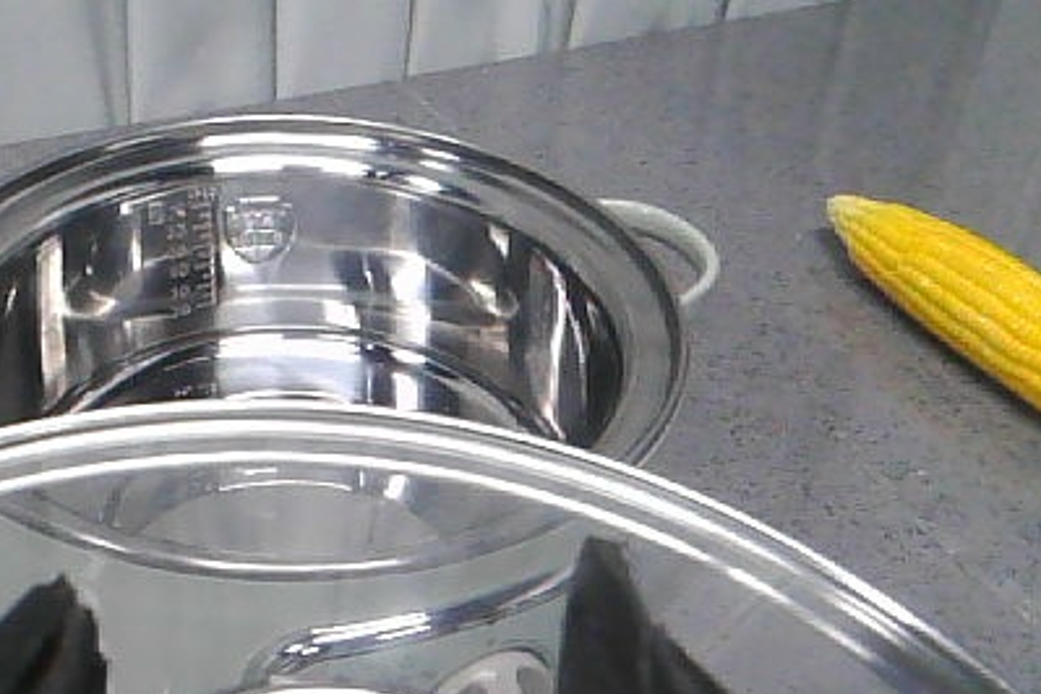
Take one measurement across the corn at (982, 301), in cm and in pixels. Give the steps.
Actual size ≈ 4.8 cm
Opposite edges: (953, 346), (1012, 257)
Size in pixels = √((1012 - 953)² + (346 - 257)²) = 107 px
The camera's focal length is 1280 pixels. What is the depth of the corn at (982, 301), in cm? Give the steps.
Distance = focal length · actual size / size in pixels = 1280 · 4.8 / 107 = 57.4 cm
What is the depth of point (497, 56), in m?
0.870
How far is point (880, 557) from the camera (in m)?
0.500
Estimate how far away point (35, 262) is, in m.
0.427
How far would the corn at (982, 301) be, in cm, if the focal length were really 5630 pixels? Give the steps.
Distance = focal length · actual size / size in pixels = 5630 · 4.8 / 107 = 252.6 cm
